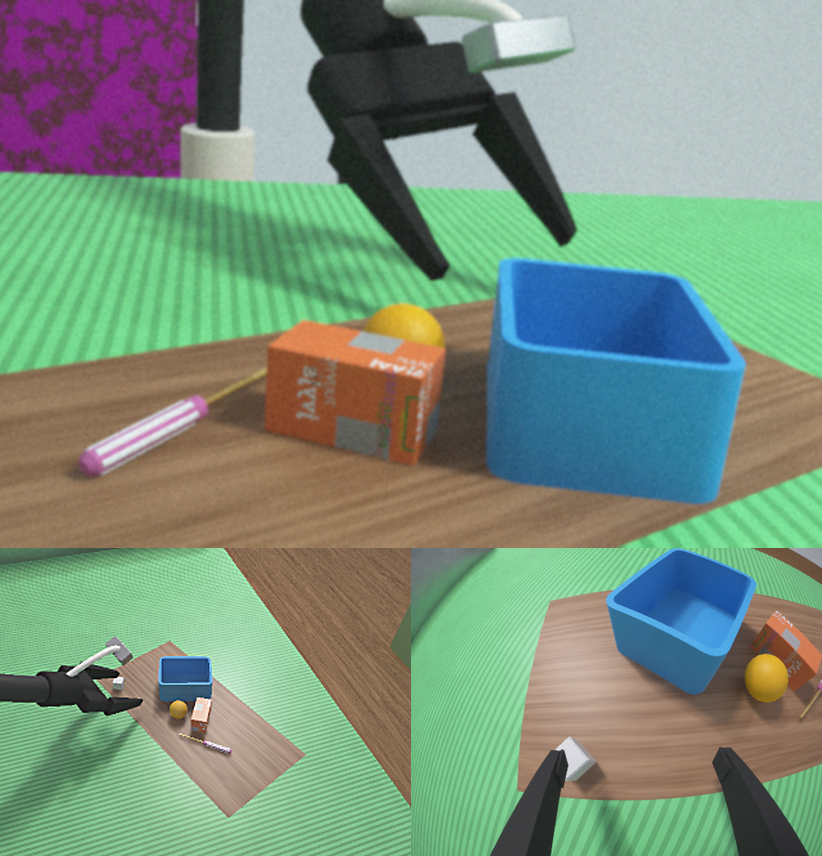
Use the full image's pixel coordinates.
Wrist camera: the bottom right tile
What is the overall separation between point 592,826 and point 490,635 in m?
0.30

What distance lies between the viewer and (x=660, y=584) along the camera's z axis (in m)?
0.19

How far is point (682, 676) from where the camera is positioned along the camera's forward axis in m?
0.15

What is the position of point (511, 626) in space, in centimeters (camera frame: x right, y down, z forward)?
(-15.8, -11.4, 24.4)

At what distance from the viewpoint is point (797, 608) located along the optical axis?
0.19 m

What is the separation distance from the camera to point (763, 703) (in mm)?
155

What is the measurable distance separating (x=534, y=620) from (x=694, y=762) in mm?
264

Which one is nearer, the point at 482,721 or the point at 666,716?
the point at 666,716

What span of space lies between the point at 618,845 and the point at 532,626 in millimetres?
274

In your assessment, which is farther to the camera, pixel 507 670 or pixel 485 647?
pixel 485 647

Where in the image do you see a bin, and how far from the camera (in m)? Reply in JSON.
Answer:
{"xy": [685, 606], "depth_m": 0.207}

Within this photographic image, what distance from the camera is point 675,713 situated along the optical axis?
16.6 cm

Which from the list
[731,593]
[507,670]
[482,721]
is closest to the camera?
[731,593]

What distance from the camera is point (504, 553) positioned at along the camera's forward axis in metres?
0.41

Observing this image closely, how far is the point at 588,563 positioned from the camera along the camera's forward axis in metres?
0.28

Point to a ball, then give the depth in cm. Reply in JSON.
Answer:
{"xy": [766, 678], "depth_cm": 12.5}

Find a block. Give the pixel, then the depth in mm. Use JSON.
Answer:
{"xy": [576, 758], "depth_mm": 138}

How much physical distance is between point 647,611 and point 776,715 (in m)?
0.18

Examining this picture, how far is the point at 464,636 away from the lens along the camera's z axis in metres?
0.27

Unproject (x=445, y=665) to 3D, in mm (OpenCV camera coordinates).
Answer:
(-315, -67, 249)

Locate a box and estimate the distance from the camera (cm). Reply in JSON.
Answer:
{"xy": [788, 649], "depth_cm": 13.1}

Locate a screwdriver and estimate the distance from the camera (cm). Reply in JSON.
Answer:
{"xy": [819, 690], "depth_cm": 13.8}
